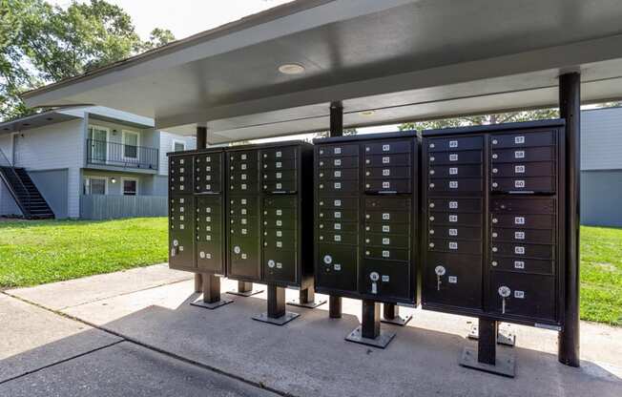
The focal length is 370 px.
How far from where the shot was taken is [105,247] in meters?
7.89

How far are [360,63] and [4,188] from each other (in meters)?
18.0

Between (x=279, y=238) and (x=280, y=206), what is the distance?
326mm

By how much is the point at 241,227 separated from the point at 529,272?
2.73 metres

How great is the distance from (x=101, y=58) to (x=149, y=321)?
2198 centimetres

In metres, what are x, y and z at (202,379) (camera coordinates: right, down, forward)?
(-0.78, 1.30, 2.65)

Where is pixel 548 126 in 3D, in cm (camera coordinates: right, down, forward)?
(175, -53, 271)

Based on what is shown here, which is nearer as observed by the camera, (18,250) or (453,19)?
(453,19)

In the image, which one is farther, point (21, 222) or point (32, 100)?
point (21, 222)

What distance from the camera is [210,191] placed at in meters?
4.25

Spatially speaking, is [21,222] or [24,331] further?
[21,222]

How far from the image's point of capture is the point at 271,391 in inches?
98.4

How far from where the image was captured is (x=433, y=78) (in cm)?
326

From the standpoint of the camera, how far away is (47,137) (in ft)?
50.7

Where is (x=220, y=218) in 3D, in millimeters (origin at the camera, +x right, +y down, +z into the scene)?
(-1030, 223, 4199)

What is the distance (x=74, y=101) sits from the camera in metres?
4.39

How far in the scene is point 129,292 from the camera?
4895mm

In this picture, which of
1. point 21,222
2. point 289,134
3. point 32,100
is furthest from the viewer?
point 21,222

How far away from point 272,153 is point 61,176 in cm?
1465

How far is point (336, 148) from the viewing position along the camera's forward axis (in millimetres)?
3459

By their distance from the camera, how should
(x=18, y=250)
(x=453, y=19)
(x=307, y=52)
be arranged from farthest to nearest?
(x=18, y=250) > (x=307, y=52) > (x=453, y=19)

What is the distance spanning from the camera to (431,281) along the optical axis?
3074 mm

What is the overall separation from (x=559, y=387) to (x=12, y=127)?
20134 mm
